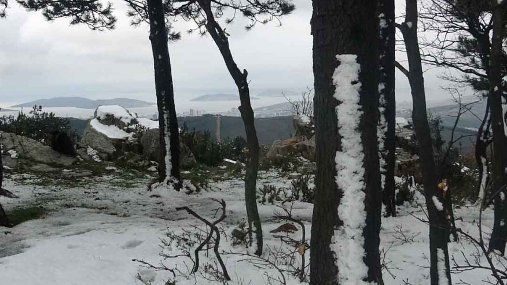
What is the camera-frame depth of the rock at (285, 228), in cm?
479.3
